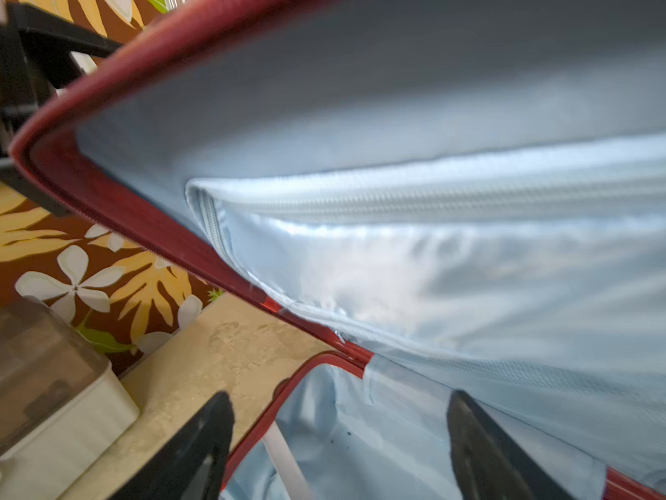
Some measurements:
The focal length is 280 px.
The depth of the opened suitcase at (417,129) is 0.069 meters.
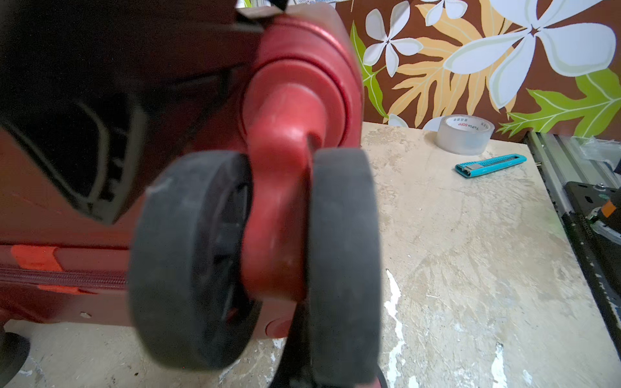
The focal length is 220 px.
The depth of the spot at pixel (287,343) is 0.071 meters.
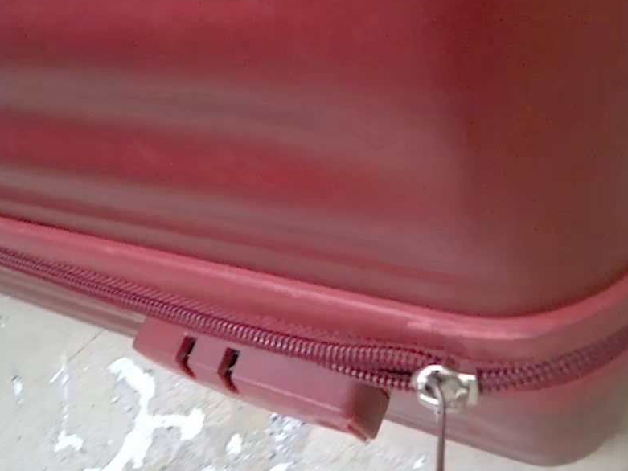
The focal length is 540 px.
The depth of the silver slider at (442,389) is 0.103 meters.
